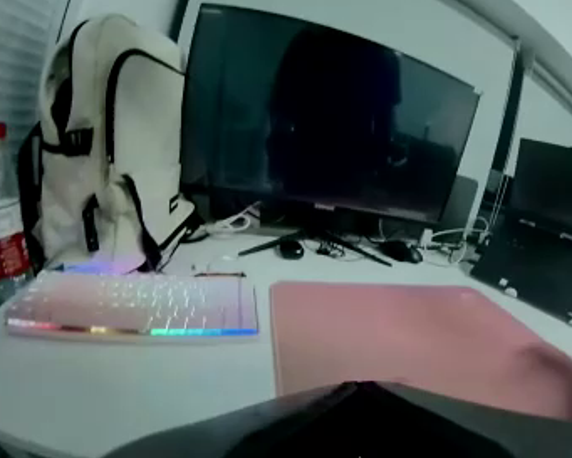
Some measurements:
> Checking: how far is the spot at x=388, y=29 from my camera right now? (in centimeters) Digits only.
71.8
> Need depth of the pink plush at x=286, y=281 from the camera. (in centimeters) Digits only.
not in frame
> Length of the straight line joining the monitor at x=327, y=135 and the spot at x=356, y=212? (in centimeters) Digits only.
17.8
